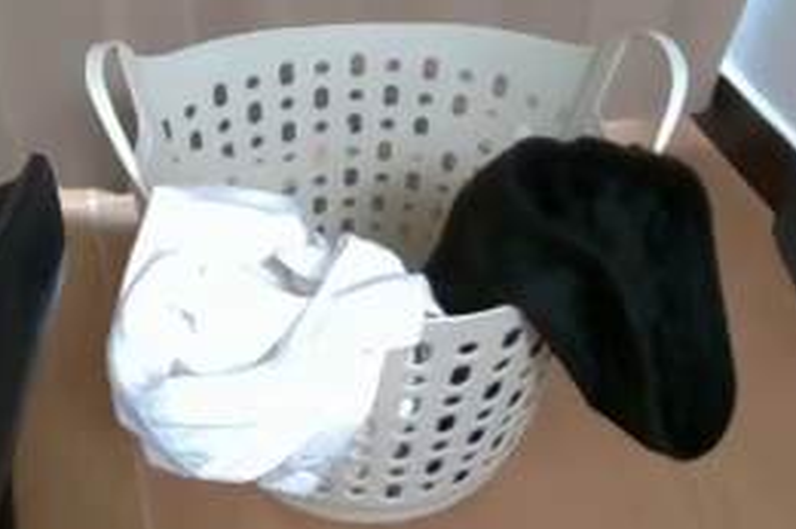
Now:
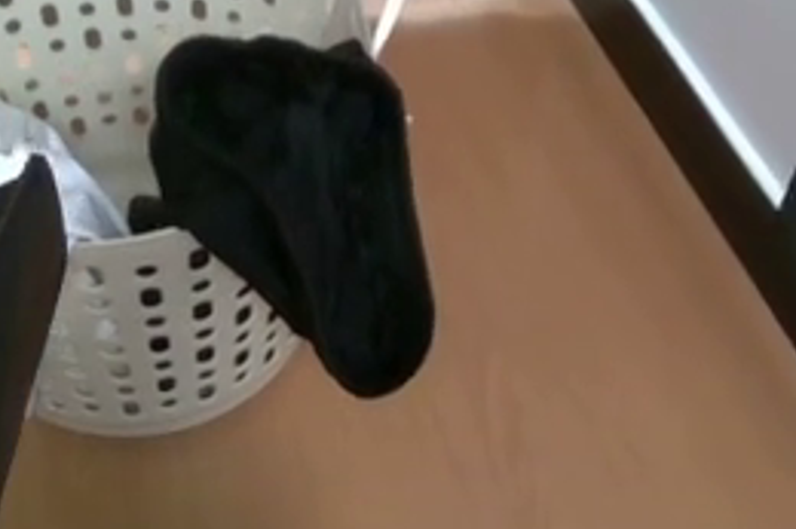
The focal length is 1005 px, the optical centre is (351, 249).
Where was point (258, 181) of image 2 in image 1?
[593, 263]
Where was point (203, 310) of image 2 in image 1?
[493, 390]
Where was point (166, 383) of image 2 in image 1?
[434, 466]
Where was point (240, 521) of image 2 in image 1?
out of view
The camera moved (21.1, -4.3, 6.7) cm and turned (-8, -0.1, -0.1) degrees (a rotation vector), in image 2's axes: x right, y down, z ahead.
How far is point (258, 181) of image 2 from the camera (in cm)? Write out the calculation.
Same point in image 1: (593, 263)
Lens distortion: small
Corrected for the turn = (593, 263) rotated by (8, 0.1, 0.1) degrees = (597, 122)
Disparity in x = 597 - 258 = 339 px
Pixels from centre = 597 - 351 = 246 px
Depth = (focal length * move right - pixels from centre * move ahead) / disparity = (1005 * 21.1 - 246 * 6.7) / 339 = (21205.5 - 1648.2) / 339 = 19557.3 / 339 = 57.7 cm
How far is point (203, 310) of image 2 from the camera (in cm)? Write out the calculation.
Same point in image 1: (493, 390)
Lens distortion: small
Corrected for the turn = (493, 390) rotated by (8, 0.1, 0.1) degrees = (493, 249)
Disparity in x = 493 - 203 = 290 px
Pixels from centre = 493 - 351 = 142 px
Depth = (focal length * move right - pixels from centre * move ahead) / disparity = (1005 * 21.1 - 142 * 6.7) / 290 = (21205.5 - 951.4) / 290 = 20254.1 / 290 = 69.8 cm
